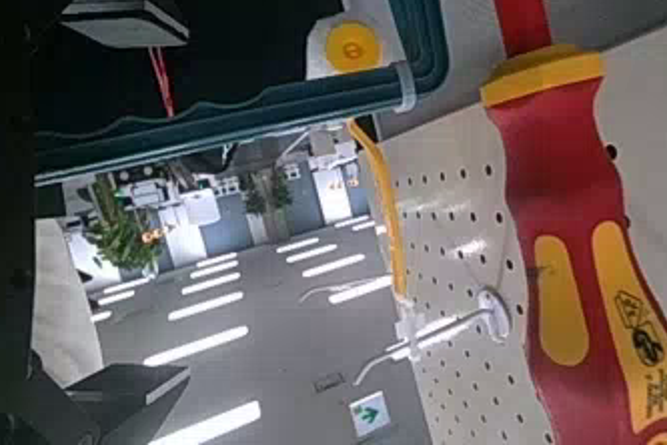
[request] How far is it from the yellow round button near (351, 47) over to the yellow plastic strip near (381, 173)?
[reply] Around 3.0 in.
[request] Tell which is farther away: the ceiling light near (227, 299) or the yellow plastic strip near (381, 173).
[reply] The farther one is the ceiling light.
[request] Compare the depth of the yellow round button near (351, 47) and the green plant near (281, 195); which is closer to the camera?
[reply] That would be the yellow round button.
